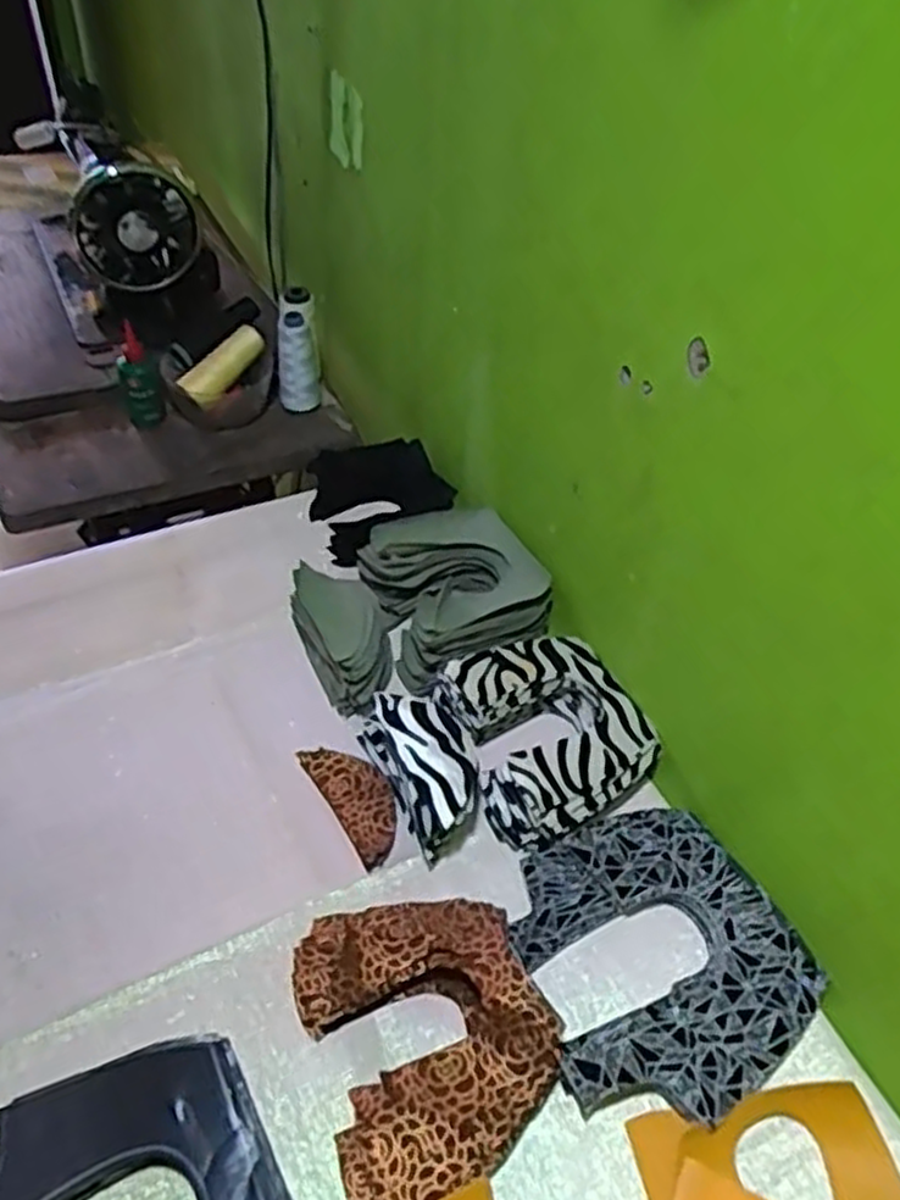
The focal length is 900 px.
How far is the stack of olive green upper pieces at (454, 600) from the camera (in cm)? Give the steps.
Endpoints: (400, 641), (552, 581)
Physical size ≈ 14.8 cm
Size in pixels = √((552 − 400)² + (641 − 581)²) = 163 px
Depth = focal length × physical size / size in pixels = 900 × 14.8 / 163 = 81.7 cm
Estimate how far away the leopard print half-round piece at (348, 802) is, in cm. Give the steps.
Endpoints: (306, 750), (380, 867)
Physical size ≈ 10.6 cm
Size in pixels = √((380 − 306)² + (867 − 750)²) = 138 px
Depth = focal length × physical size / size in pixels = 900 × 10.6 / 138 = 69.1 cm
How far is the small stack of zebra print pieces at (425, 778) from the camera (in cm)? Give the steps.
Endpoints: (377, 694), (455, 835)
Physical size ≈ 12.3 cm
Size in pixels = √((455 − 377)² + (835 − 694)²) = 161 px
Depth = focal length × physical size / size in pixels = 900 × 12.3 / 161 = 68.8 cm
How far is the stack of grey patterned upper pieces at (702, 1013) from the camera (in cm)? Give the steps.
Endpoints: (526, 969), (822, 971)
Physical size ≈ 19.8 cm
Size in pixels = √((822 − 526)² + (971 − 969)²) = 296 px
Depth = focal length × physical size / size in pixels = 900 × 19.8 / 296 = 60.2 cm
